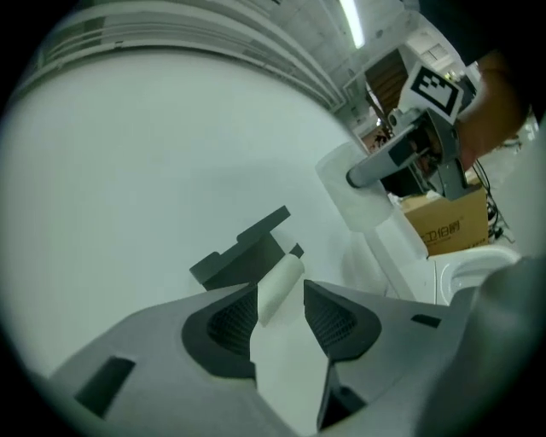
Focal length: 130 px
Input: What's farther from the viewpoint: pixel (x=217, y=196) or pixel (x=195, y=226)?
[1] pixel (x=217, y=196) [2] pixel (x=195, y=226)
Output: [1]
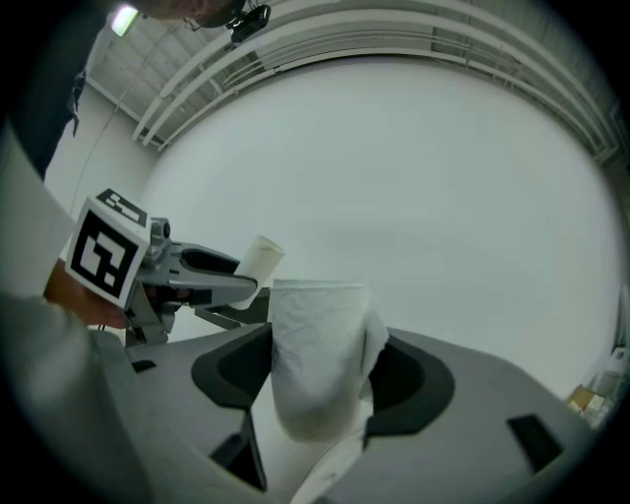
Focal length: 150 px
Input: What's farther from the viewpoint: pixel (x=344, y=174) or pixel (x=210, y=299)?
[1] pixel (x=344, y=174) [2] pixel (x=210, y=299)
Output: [1]
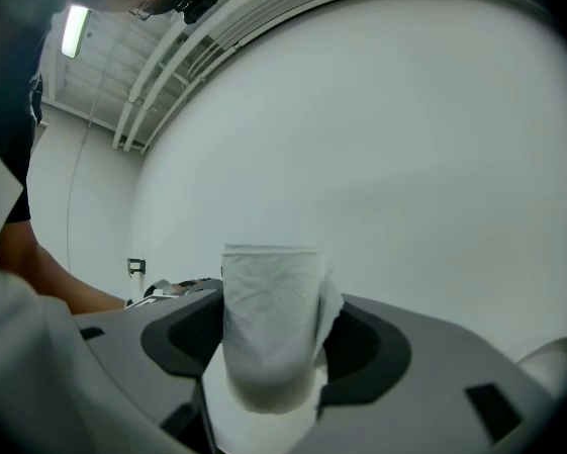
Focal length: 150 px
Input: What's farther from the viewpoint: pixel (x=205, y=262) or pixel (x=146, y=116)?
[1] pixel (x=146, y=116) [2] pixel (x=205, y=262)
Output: [1]
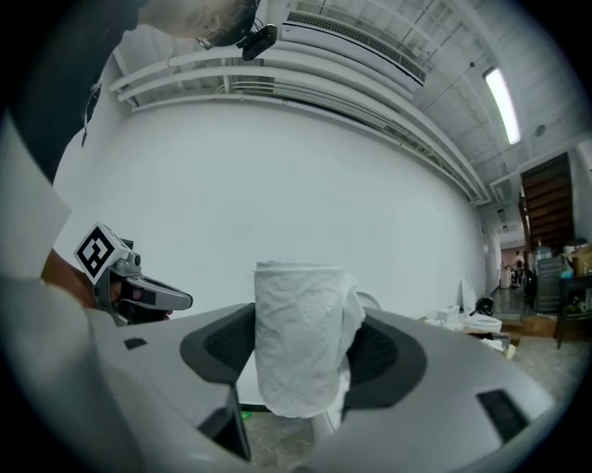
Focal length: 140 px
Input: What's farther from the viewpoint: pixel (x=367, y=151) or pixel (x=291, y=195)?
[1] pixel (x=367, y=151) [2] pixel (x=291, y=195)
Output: [1]
